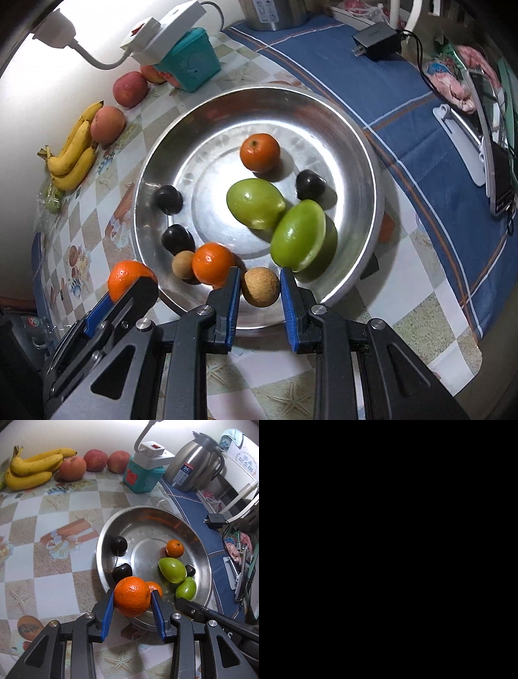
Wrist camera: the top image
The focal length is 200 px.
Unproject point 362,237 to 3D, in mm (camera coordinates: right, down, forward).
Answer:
(75, 11, 127)

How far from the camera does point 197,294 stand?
16.7cm

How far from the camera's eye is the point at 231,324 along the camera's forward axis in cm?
7.5

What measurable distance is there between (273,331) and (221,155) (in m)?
0.17

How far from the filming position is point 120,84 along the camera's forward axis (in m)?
0.23

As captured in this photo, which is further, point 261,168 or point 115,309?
point 261,168

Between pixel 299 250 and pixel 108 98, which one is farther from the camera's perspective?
pixel 108 98

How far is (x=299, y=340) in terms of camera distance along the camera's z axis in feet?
0.22

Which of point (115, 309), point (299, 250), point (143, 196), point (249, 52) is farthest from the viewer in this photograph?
point (249, 52)

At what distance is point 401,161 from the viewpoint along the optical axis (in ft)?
0.49

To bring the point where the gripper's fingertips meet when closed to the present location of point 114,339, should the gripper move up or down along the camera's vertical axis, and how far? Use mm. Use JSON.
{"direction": "down", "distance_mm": 20}

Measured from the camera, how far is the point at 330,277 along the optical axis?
0.13m

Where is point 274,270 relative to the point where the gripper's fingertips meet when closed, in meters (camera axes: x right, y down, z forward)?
(0.013, 0.005, 0.036)

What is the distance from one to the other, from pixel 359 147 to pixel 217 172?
138 millimetres

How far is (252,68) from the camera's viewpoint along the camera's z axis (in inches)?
8.69

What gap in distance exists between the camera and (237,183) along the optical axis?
155 millimetres

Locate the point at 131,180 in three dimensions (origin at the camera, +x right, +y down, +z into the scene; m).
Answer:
(-0.176, -0.059, 0.233)

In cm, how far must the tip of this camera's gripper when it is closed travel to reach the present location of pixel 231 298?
4.2

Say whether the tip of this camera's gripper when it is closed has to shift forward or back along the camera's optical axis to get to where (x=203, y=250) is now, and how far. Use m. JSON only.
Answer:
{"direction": "forward", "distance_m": 0.024}

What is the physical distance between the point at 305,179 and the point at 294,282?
83 millimetres

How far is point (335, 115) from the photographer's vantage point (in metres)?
0.14

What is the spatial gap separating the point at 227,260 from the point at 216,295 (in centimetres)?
5.7

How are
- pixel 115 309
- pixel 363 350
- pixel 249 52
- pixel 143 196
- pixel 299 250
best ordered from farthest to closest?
1. pixel 249 52
2. pixel 143 196
3. pixel 299 250
4. pixel 115 309
5. pixel 363 350

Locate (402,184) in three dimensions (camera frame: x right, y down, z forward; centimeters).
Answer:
(13.6, -3.5, 14.7)

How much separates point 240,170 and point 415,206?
0.569 ft

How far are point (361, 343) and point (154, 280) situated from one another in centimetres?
13.5

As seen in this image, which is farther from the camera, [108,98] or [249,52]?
[108,98]
